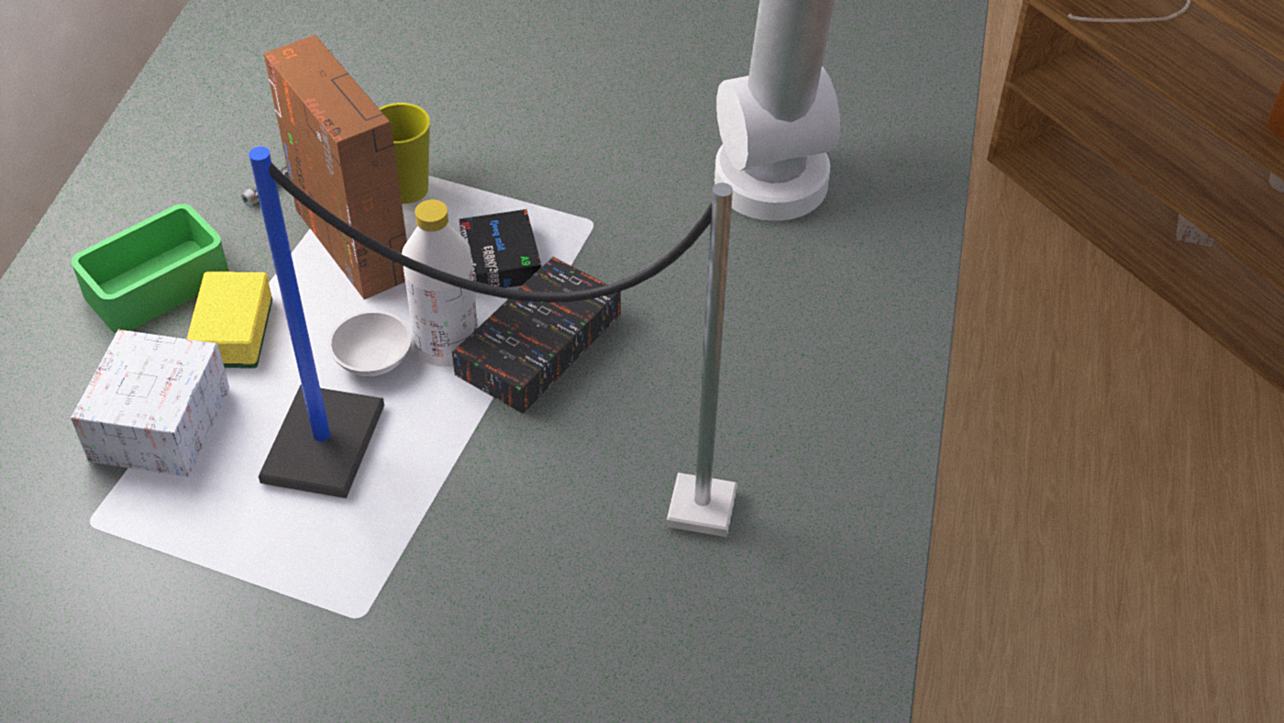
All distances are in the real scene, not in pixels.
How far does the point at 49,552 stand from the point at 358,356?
346 millimetres

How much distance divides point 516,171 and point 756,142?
0.292m

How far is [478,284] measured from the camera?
4.305ft

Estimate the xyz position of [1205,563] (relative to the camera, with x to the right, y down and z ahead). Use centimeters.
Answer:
(87.5, 31.4, 246.2)

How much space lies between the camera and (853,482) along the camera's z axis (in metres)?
1.504

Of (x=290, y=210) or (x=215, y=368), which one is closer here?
(x=215, y=368)

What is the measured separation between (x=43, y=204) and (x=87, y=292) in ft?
1.525

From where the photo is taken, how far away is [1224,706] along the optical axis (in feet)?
7.535

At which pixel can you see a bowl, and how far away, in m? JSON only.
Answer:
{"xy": [370, 342], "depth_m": 1.609}

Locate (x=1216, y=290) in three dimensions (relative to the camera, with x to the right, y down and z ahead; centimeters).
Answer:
(102.9, -12.7, 284.0)

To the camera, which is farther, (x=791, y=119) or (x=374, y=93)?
(x=374, y=93)

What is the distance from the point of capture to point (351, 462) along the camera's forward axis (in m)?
1.492

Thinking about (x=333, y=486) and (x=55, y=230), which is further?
(x=55, y=230)

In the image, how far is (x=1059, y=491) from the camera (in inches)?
100.50

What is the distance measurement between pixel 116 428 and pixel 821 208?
77.9cm

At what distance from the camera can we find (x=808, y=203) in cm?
173.3

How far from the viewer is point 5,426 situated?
1.538 metres

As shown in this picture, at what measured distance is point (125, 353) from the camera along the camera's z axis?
1512 millimetres

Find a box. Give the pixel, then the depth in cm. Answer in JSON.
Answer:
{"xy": [339, 160], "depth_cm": 151.0}
